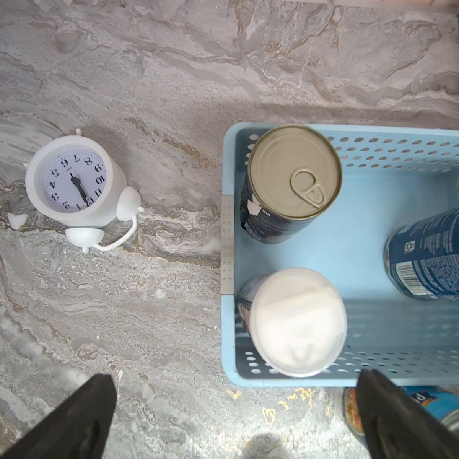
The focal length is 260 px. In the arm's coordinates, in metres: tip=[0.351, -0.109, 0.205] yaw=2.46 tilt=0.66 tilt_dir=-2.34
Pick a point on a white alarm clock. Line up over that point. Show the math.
White alarm clock: pixel (74, 186)
Where the gripper would land: (226, 331)
Error right in the picture ≈ -0.158 m
Error up in the picture ≈ 0.131 m
Picture right, in the arm's axes = (cos(yaw), sin(yaw)) = (cos(2.46), sin(2.46)) = (-0.777, 0.630)
Picture up, in the arm's axes = (-sin(yaw), cos(yaw)) = (-0.630, -0.777)
Move = error right * picture right + error up * picture up = -0.158 * (-0.777, 0.630) + 0.131 * (-0.630, -0.777) = (0.040, -0.201) m
Target = tip + move = (0.351, -0.109) + (0.040, -0.201) = (0.391, -0.310) m
Length of the move = sqrt(0.040^2 + (-0.201)^2) = 0.205 m
Lined up already (within 0.02 m)? 0.205 >= 0.02, so no
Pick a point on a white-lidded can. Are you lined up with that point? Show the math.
White-lidded can: pixel (298, 322)
Where the gripper would land: (226, 331)
Error right in the picture ≈ 0.046 m
Error up in the picture ≈ 0.010 m
Picture right, in the arm's axes = (cos(yaw), sin(yaw)) = (cos(2.46), sin(2.46)) = (-0.777, 0.630)
Picture up, in the arm's axes = (-sin(yaw), cos(yaw)) = (-0.630, -0.777)
Move = error right * picture right + error up * picture up = 0.046 * (-0.777, 0.630) + 0.010 * (-0.630, -0.777) = (-0.042, 0.021) m
Target = tip + move = (0.351, -0.109) + (-0.042, 0.021) = (0.309, -0.088) m
Length of the move = sqrt((-0.042)^2 + 0.021^2) = 0.047 m
Lined up (within 0.02 m)? 0.047 >= 0.02, so no
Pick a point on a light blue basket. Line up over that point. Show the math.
Light blue basket: pixel (431, 341)
Where the gripper would land: (226, 331)
Error right in the picture ≈ 0.236 m
Error up in the picture ≈ -0.025 m
Picture right, in the arm's axes = (cos(yaw), sin(yaw)) = (cos(2.46), sin(2.46)) = (-0.777, 0.630)
Picture up, in the arm's axes = (-sin(yaw), cos(yaw)) = (-0.630, -0.777)
Move = error right * picture right + error up * picture up = 0.236 * (-0.777, 0.630) + (-0.025) * (-0.630, -0.777) = (-0.168, 0.168) m
Target = tip + move = (0.351, -0.109) + (-0.168, 0.168) = (0.183, 0.059) m
Length of the move = sqrt((-0.168)^2 + 0.168^2) = 0.238 m
Lined up already (within 0.02 m)? 0.238 >= 0.02, so no
